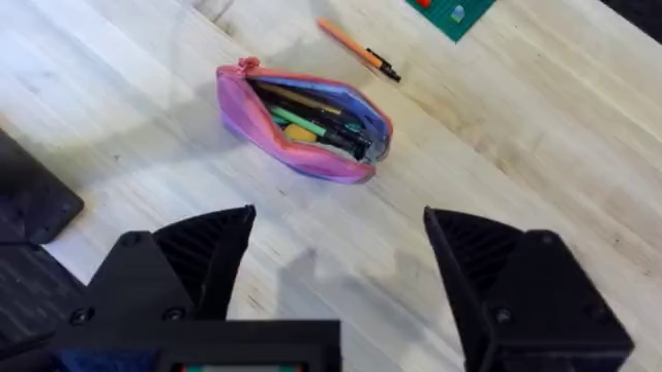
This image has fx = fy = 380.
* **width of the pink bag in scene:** 10.3 cm
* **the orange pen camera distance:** 52.4 cm
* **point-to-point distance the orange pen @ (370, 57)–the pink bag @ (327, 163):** 19.1 cm
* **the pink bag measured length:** 21.7 cm
